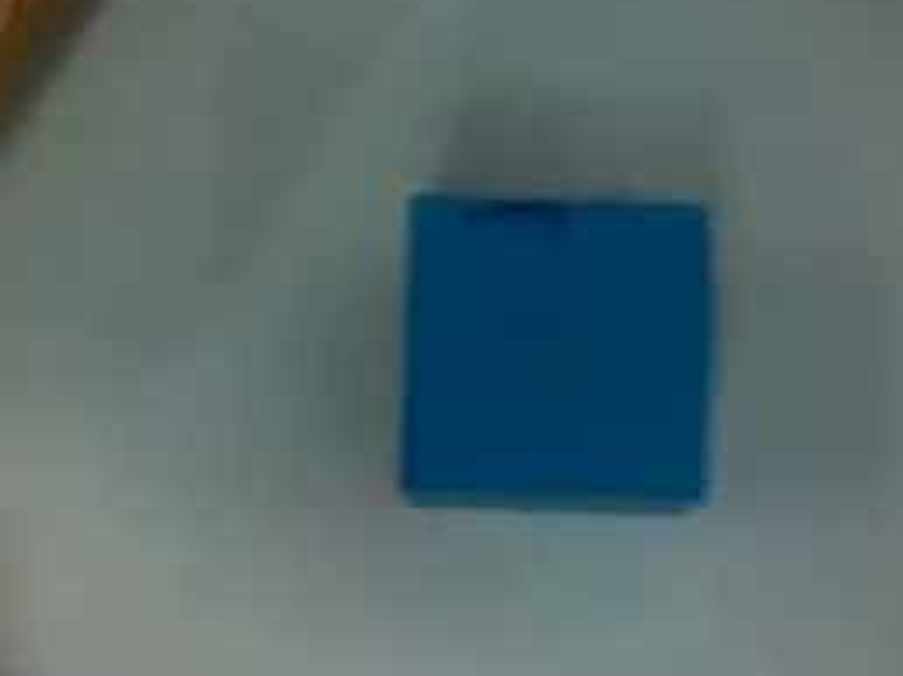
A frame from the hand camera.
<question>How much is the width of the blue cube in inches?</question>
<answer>2 inches</answer>
